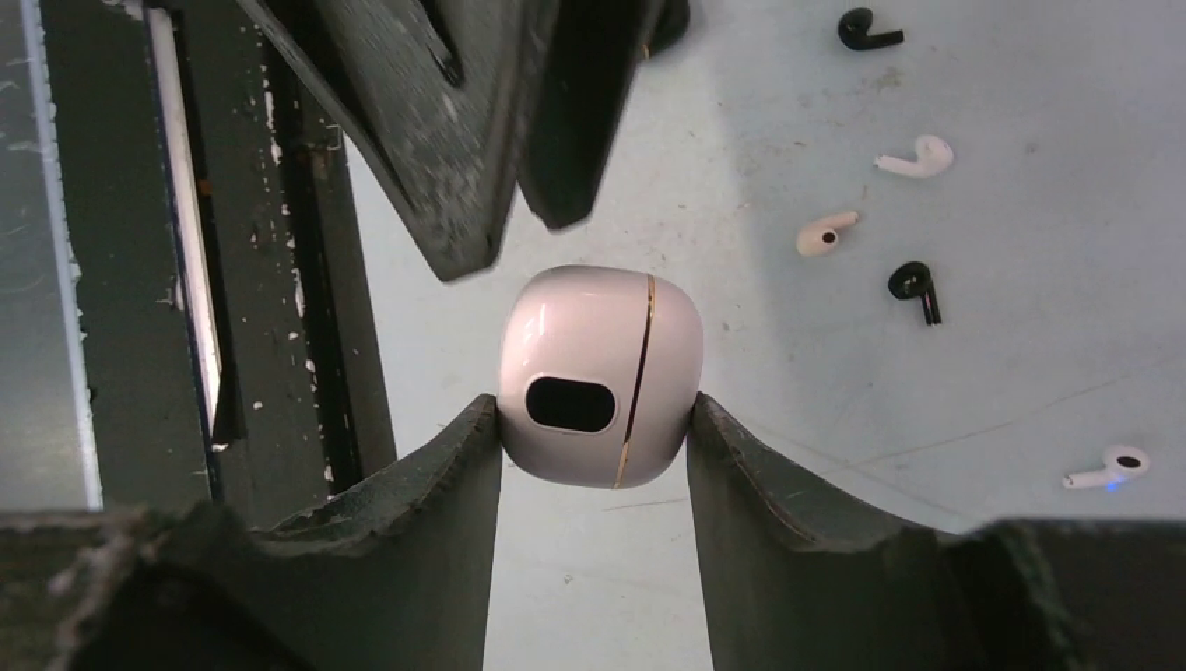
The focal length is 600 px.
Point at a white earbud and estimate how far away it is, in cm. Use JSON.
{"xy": [936, 157], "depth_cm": 27.1}
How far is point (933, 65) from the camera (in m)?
0.280
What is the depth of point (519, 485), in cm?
28.5
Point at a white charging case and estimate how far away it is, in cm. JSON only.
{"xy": [603, 338], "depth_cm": 12.2}
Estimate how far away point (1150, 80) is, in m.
0.271
